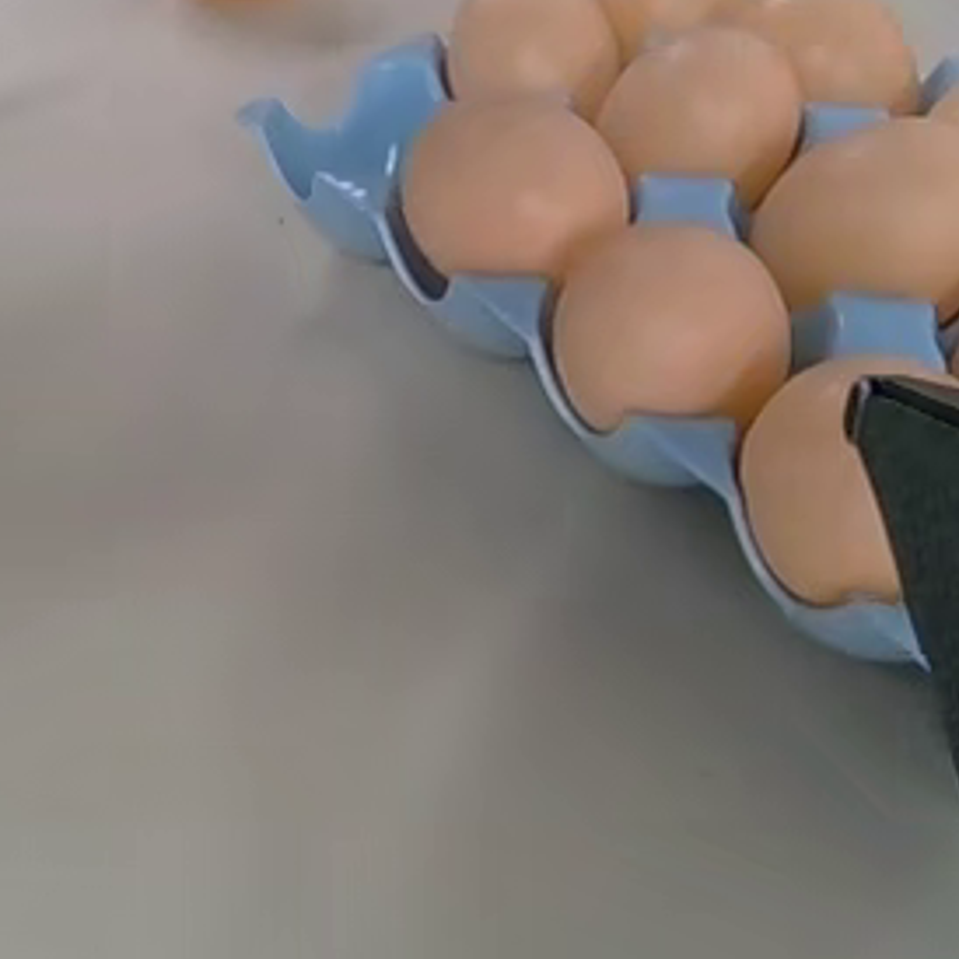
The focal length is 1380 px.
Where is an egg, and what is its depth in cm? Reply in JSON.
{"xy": [666, 316], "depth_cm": 24.3}
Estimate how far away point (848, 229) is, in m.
0.269
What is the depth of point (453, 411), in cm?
28.9
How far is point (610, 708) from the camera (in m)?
0.228
